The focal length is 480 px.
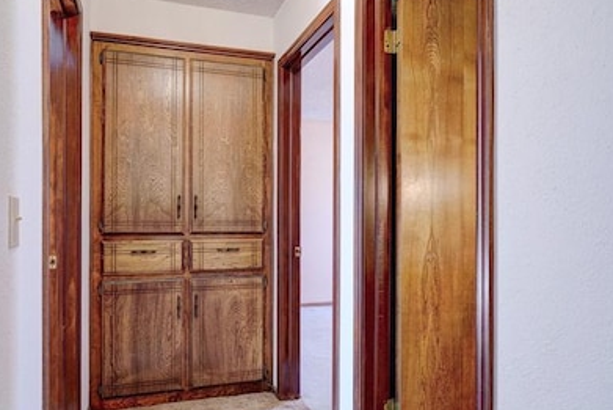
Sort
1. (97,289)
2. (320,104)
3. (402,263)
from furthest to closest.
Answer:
(320,104) → (97,289) → (402,263)

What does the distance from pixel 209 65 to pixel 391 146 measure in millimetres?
1623

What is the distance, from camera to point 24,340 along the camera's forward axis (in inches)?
44.8

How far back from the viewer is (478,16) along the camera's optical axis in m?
1.34

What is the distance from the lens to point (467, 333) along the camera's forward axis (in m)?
2.04

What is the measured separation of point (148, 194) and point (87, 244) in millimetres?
470

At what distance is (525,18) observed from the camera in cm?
120

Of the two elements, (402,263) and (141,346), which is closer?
(402,263)

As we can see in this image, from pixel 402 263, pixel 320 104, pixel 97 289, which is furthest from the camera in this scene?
pixel 320 104

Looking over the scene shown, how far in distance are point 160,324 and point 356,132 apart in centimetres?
178

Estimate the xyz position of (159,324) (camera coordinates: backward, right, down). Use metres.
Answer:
(-2.92, -0.92, 0.75)

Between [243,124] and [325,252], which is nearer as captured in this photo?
[243,124]

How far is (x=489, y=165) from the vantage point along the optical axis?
1.28 meters

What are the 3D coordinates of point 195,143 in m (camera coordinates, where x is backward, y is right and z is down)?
(-3.05, -0.71, -0.38)

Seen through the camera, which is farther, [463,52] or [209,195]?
[209,195]

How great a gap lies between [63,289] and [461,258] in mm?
1808

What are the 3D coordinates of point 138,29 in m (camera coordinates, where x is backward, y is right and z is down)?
(-2.99, -1.04, -1.07)

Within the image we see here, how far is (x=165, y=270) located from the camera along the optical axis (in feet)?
9.72

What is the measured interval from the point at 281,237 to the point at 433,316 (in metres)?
1.36

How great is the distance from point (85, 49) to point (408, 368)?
2.33 m

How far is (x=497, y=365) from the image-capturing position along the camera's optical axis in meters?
1.24

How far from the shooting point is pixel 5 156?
1.01m

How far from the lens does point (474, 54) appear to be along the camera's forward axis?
6.94 feet
